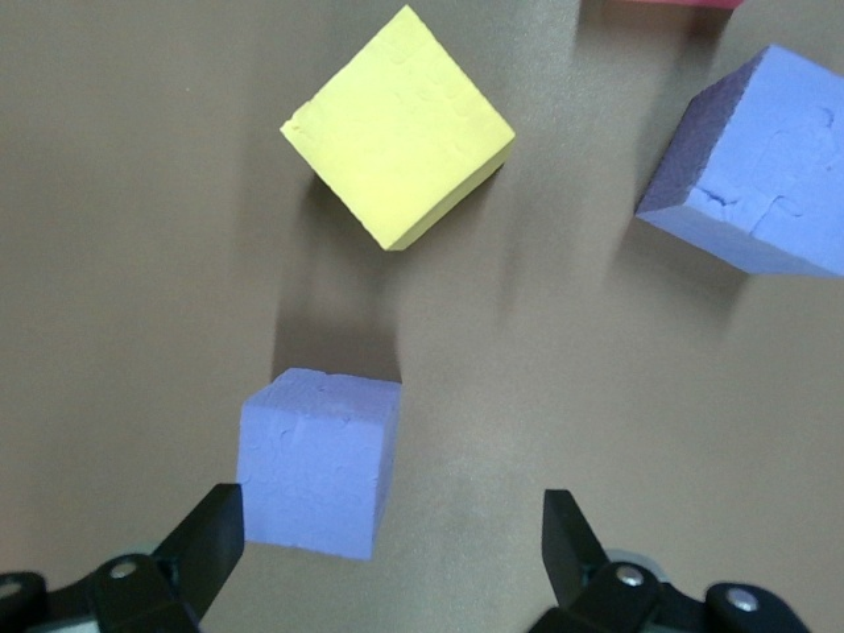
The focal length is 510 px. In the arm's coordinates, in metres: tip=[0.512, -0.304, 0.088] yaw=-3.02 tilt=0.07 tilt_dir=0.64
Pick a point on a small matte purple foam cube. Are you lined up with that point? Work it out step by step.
Small matte purple foam cube: at (318, 431)
Going straight down, the gripper lands at: (417, 422)
Offset right in the image ≈ -0.035 m
Offset up in the image ≈ 0.014 m
Image right, in the arm's axes = (cos(yaw), sin(yaw)) = (cos(-3.02), sin(-3.02)) = (-0.993, -0.121)
Image up, in the arm's axes = (-sin(yaw), cos(yaw)) = (0.121, -0.993)
Move = offset right × image right + offset up × image up = -0.035 × (-0.993, -0.121) + 0.014 × (0.121, -0.993) = (0.036, -0.010) m
New position = tip + move = (0.512, -0.304) + (0.036, -0.010) = (0.548, -0.314) m
Length of the move = √(0.036² + (-0.010)²) = 0.037 m
Lined up (within 0.02 m)? 0.037 ≥ 0.02, so no
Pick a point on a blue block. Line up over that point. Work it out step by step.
Blue block: at (748, 181)
Going straight down, the gripper lands at: (417, 422)
Offset right in the image ≈ 0.124 m
Offset up in the image ≈ 0.107 m
Image right, in the arm's axes = (cos(yaw), sin(yaw)) = (cos(-3.02), sin(-3.02)) = (-0.993, -0.121)
Image up, in the arm's axes = (-sin(yaw), cos(yaw)) = (0.121, -0.993)
Move = offset right × image right + offset up × image up = 0.124 × (-0.993, -0.121) + 0.107 × (0.121, -0.993) = (-0.110, -0.121) m
New position = tip + move = (0.512, -0.304) + (-0.110, -0.121) = (0.402, -0.425) m
Length of the move = √((-0.110)² + (-0.121)²) = 0.164 m
Lined up before the move (within 0.02 m)? 0.164 ≥ 0.02, so no
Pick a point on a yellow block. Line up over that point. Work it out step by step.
Yellow block: at (400, 132)
Going straight down, the gripper lands at: (417, 422)
Offset right in the image ≈ 0.001 m
Offset up in the image ≈ 0.127 m
Image right, in the arm's axes = (cos(yaw), sin(yaw)) = (cos(-3.02), sin(-3.02)) = (-0.993, -0.121)
Image up, in the arm's axes = (-sin(yaw), cos(yaw)) = (0.121, -0.993)
Move = offset right × image right + offset up × image up = 0.001 × (-0.993, -0.121) + 0.127 × (0.121, -0.993) = (0.014, -0.126) m
New position = tip + move = (0.512, -0.304) + (0.014, -0.126) = (0.526, -0.430) m
Length of the move = √(0.014² + (-0.126)²) = 0.127 m
Lined up before the move (within 0.02 m)? 0.127 ≥ 0.02, so no
